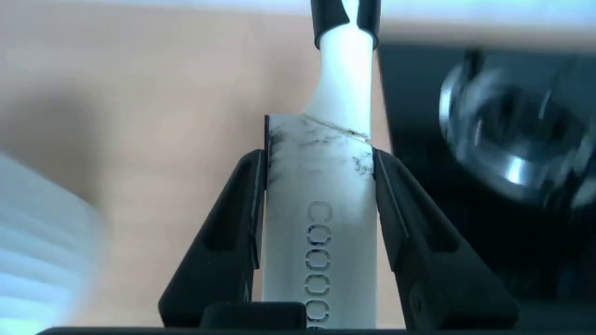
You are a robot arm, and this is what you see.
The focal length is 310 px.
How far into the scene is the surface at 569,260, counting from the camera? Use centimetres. 32.6
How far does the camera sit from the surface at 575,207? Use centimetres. 35.3
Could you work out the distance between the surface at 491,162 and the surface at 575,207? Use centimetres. 10.1
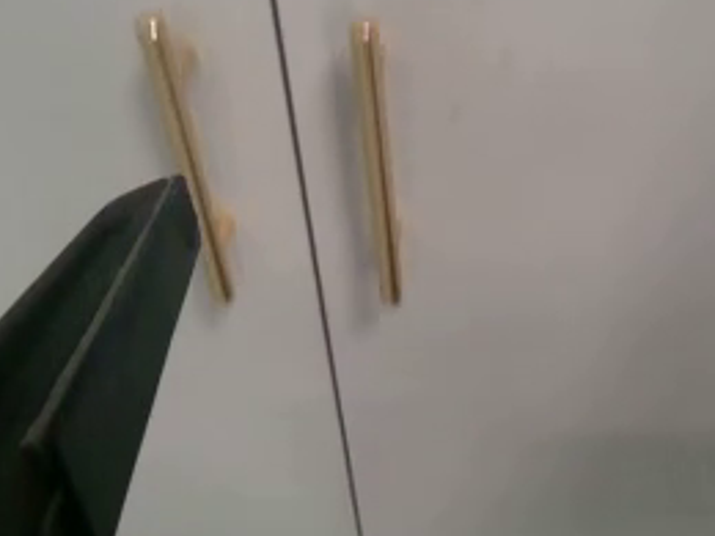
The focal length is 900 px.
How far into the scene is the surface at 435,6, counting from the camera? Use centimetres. 32.4
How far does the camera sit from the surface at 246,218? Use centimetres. 41.3
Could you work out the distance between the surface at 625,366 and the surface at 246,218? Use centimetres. 21.8
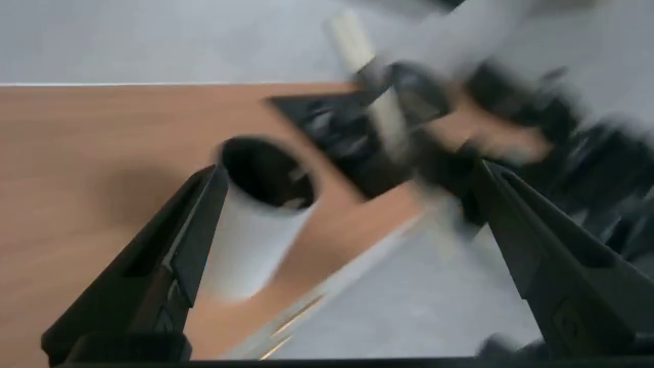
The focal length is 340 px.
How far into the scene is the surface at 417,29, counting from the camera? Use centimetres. 131.9
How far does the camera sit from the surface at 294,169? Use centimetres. 45.6
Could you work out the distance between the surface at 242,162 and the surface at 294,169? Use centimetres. 7.0
